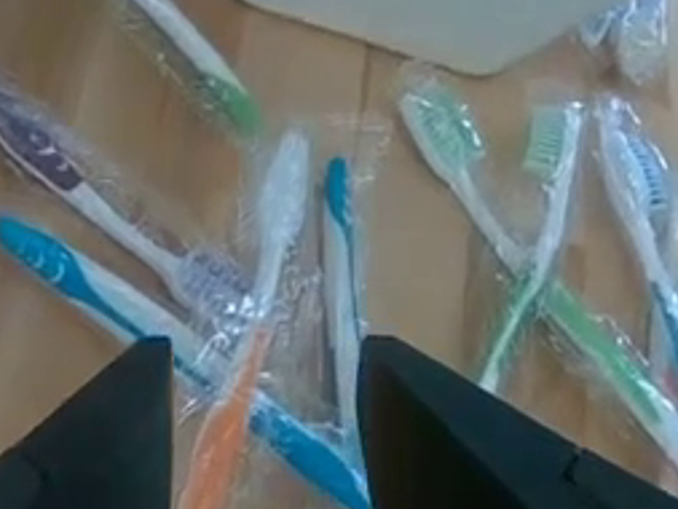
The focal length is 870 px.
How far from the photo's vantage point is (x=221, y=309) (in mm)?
237

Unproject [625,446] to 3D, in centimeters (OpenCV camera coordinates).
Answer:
(8.7, 5.9, 28.7)

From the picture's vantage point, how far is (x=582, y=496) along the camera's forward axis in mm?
71

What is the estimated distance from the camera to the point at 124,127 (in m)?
0.242

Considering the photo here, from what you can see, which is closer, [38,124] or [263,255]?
[38,124]

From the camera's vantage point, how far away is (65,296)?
8.46 inches

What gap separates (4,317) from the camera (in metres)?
0.208

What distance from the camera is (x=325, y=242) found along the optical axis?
0.260m

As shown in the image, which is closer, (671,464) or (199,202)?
(199,202)

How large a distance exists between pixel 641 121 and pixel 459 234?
108 millimetres

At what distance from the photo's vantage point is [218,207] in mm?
248

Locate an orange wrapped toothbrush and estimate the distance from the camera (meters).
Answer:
(231, 400), 0.229 meters

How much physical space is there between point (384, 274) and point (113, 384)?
185 mm

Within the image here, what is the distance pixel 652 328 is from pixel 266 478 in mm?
149

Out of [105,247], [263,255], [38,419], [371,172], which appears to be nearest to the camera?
[38,419]

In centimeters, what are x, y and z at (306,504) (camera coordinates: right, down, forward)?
(-0.9, 6.5, 23.1)

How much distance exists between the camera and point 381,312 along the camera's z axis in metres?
0.263

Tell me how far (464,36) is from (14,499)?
25.0cm
